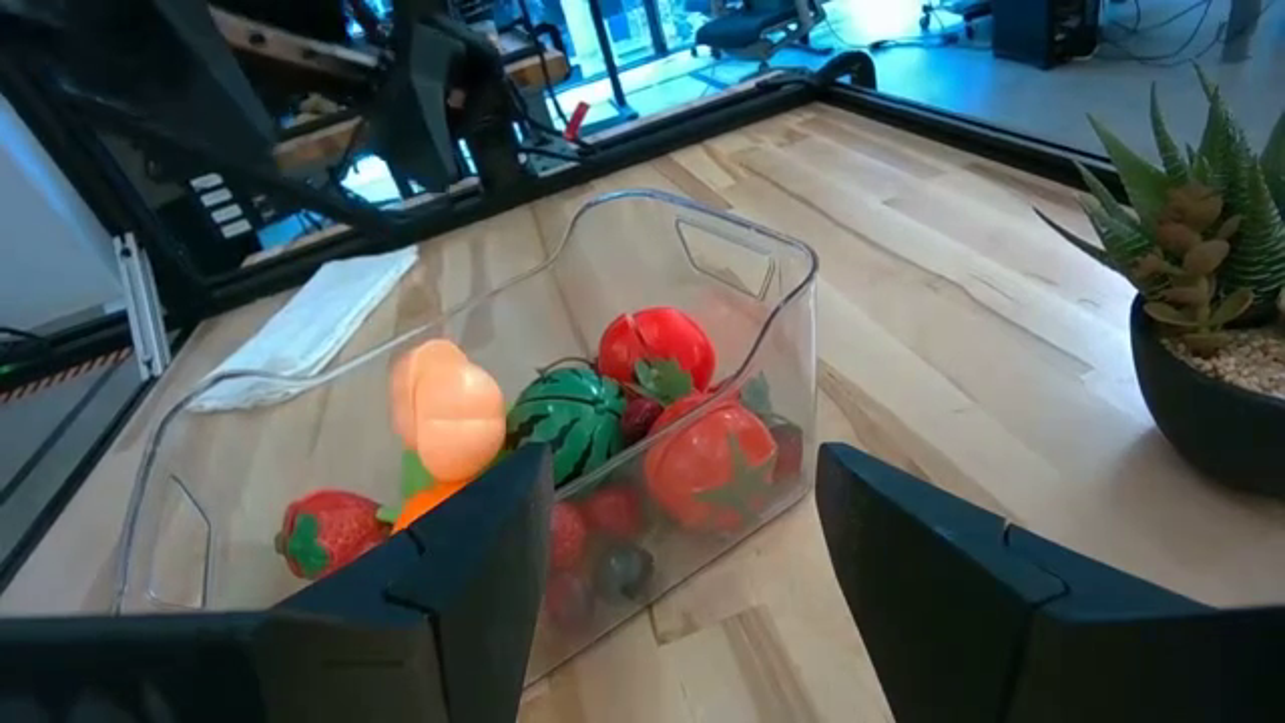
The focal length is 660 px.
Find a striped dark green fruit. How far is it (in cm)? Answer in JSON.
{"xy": [565, 414], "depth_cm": 29.2}
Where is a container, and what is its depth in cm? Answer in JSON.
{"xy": [653, 252], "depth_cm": 37.3}
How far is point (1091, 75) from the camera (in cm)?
296.9
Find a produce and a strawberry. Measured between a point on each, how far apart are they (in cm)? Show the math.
Produce: at (448, 400), depth ≈ 31.1 cm
Strawberry: at (332, 529), depth ≈ 29.3 cm
Gap across the image ≈ 7.4 cm
Depth gap = 31.1 − 29.3 = 1.8 cm
Distance = √(gap across the image² + depth gap²) = √(7.4² + 1.8²) = 7.6 cm
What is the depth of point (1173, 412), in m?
0.234
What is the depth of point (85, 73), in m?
0.204
